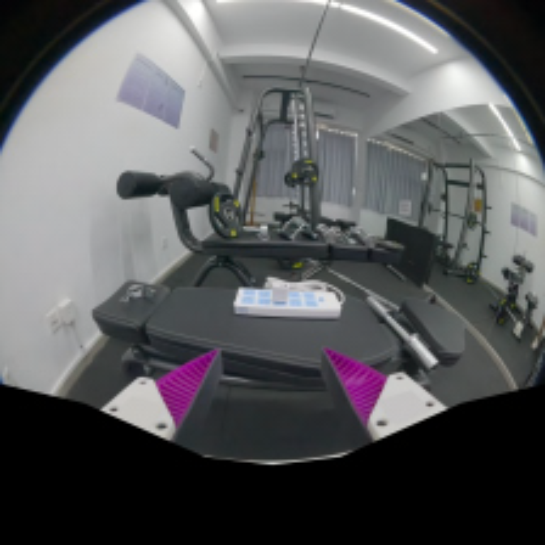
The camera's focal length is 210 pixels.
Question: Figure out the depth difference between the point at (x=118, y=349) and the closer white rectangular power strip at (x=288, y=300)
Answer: 34.7cm

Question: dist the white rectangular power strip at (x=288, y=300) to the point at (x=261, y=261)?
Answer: 205.7cm

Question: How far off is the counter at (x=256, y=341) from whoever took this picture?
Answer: 46.7cm

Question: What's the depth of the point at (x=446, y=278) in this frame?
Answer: 259.5cm

